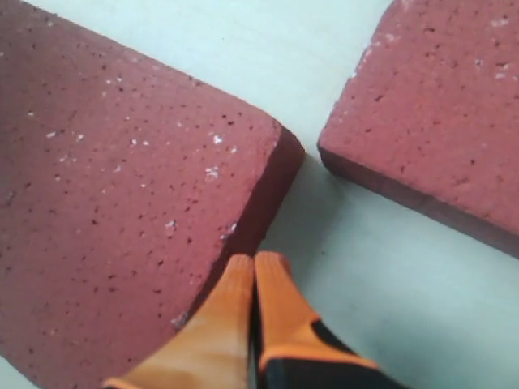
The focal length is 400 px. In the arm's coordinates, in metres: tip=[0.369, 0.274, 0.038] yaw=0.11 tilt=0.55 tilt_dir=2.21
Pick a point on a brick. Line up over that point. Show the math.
Brick: at (143, 176)
Going straight down, the gripper lands at: (291, 267)
Error right in the picture ≈ -0.044 m
Error up in the picture ≈ 0.034 m
Picture right, in the arm's axes = (cos(yaw), sin(yaw)) = (cos(0.11), sin(0.11)) = (0.994, 0.110)
Picture up, in the arm's axes = (-sin(yaw), cos(yaw)) = (-0.110, 0.994)
Move = error right * picture right + error up * picture up = -0.044 * (0.994, 0.110) + 0.034 * (-0.110, 0.994) = (-0.047, 0.029) m
Goal = tip + move = (0.369, 0.274) + (-0.047, 0.029) = (0.322, 0.303) m
Length of the move = sqrt((-0.047)^2 + 0.029^2) = 0.055 m
Already lined up (within 0.02 m)? 0.055 >= 0.02, so no
